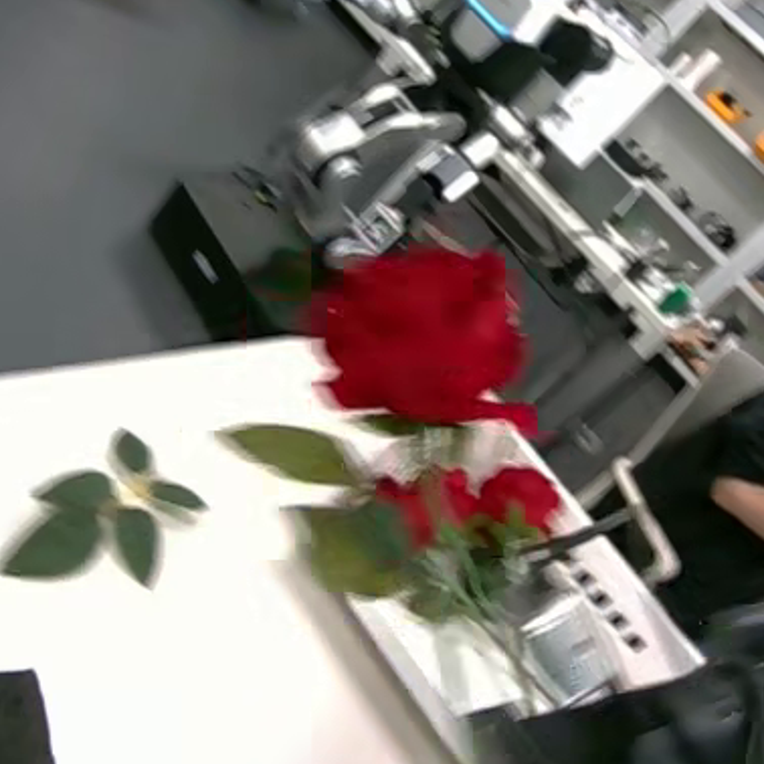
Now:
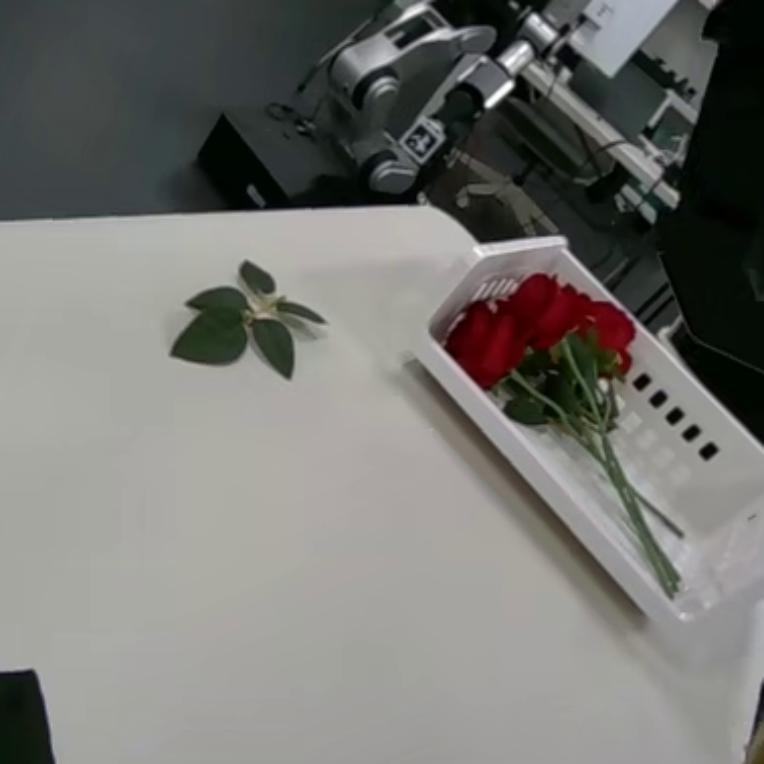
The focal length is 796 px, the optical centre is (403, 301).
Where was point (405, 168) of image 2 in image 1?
[365, 248]
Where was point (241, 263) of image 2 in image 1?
[117, 434]
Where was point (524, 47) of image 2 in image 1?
[490, 139]
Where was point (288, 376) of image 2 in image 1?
[144, 582]
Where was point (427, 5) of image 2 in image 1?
[397, 89]
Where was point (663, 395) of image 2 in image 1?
[587, 575]
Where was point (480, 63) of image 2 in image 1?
[445, 154]
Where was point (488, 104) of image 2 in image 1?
[448, 195]
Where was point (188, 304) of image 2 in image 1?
[39, 496]
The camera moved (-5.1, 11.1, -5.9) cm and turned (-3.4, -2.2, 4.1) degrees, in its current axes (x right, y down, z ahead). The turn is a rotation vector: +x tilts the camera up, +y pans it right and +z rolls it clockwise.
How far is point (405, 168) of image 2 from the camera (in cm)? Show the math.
Match in image 1: (365, 248)
Lens distortion: small
Corrected for the turn = (365, 248) rotated by (3.4, 2.2, -4.1) degrees = (390, 202)
Parallax in y = 202 - 168 = 34 px
Pixels from centre = 202 - 301 = -99 px
Depth = (focal length · move down - pixels from centre · move ahead) / parallax = (796 · 11.1 - (-99) · (-5.9)) / 34 = (8835.6 - 584.1) / 34 = 8251.5 / 34 = 242.7 cm
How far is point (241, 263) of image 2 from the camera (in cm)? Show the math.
Match in image 1: (117, 434)
Lens distortion: small
Corrected for the turn = (117, 434) rotated by (3.4, 2.2, -4.1) degrees = (162, 403)
Parallax in y = 403 - 263 = 140 px
Pixels from centre = 403 - 301 = 102 px
Depth = (focal length · move down - pixels from centre · move ahead) / parallax = (796 · 11.1 - 102 · (-5.9)) / 140 = (8835.6 - (-601.8)) / 140 = 9437.4 / 140 = 67.4 cm
